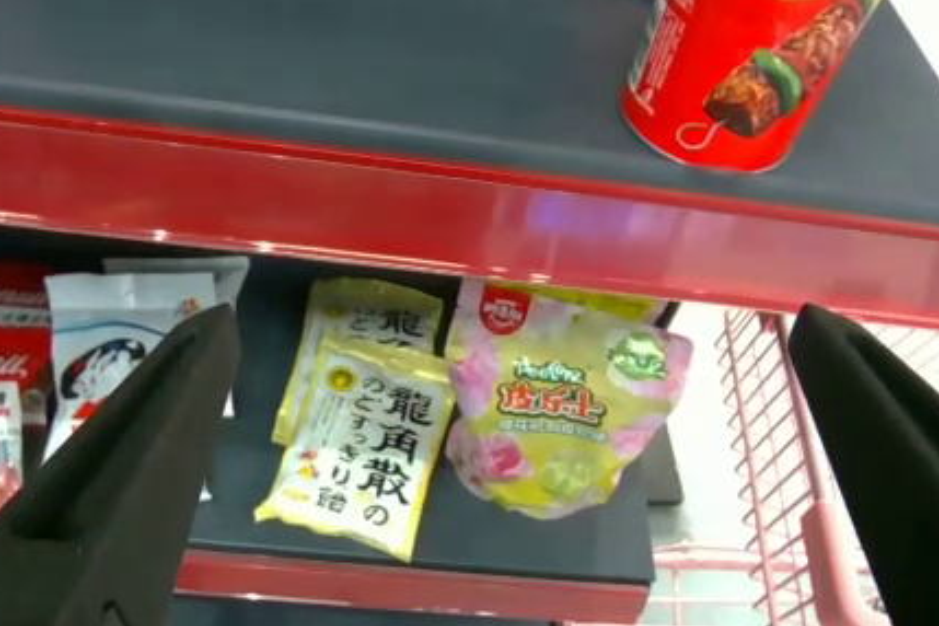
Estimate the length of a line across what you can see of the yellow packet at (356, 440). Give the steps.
True size ≈ 12.0 cm
Opposite edges: (300, 425), (435, 463)
Size in pixels = √((435 − 300)² + (463 − 425)²) = 140 px
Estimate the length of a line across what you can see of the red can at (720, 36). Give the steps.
True size ≈ 6.2 cm
Opposite edges: (656, 13), (833, 77)
Size in pixels = √((833 − 656)² + (77 − 13)²) = 188 px
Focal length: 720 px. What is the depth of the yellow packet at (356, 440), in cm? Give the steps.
Depth = focal length × true size / size in pixels = 720 × 12.0 / 140 = 61.7 cm
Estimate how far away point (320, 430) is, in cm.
61.5
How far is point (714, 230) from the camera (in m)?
0.27
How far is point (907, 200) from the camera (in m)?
0.27
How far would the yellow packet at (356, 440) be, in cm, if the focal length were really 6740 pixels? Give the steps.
Depth = focal length × true size / size in pixels = 6740 × 12.0 / 140 = 577.7 cm
